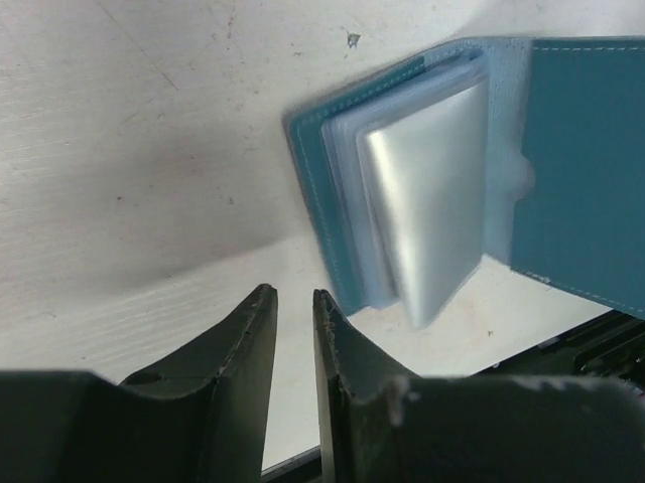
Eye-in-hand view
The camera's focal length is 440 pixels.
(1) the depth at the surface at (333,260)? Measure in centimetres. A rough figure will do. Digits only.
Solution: 19
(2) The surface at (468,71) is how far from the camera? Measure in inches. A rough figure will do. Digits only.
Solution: 6
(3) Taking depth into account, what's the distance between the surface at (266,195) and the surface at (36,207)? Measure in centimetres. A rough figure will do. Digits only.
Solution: 7
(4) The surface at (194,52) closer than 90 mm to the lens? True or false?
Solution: false
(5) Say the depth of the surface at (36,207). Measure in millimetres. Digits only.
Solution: 128
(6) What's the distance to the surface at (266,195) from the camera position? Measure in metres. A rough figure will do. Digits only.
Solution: 0.16
